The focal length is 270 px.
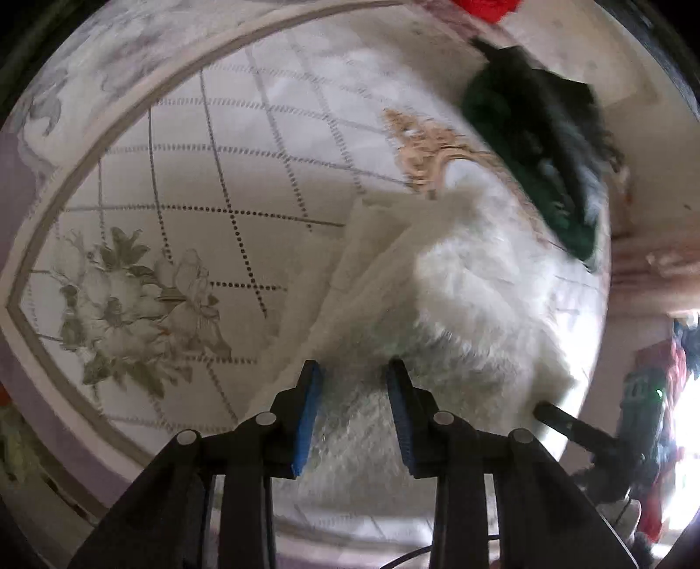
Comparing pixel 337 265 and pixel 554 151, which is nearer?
pixel 337 265

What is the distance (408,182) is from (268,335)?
19.6 cm

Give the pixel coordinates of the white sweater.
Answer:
[460,298]

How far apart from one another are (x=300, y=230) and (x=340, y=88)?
17.2 centimetres

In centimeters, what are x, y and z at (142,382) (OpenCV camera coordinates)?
(-15.0, 6.0, 14.6)

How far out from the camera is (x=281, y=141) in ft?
0.657

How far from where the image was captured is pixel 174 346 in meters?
0.161

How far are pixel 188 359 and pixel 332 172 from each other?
7.44 inches

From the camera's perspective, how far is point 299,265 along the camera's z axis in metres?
0.204

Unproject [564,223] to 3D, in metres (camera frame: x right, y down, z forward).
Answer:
(0.382, -0.135, 0.366)

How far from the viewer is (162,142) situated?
0.514ft

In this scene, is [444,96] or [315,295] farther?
[444,96]

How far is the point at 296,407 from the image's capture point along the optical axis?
0.087 metres

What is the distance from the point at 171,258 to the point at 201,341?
0.064 metres

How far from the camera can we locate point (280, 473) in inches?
2.51

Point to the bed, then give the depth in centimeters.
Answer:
(197, 184), 17.0 centimeters

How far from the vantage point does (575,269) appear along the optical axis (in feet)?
1.371

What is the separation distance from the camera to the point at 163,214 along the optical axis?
0.160 metres

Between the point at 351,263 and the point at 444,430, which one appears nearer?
the point at 444,430
